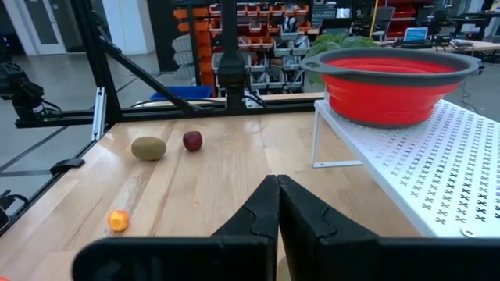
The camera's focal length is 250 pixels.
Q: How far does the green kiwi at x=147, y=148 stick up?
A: 4.5 centimeters
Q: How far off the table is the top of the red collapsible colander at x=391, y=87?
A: 22.3 centimeters
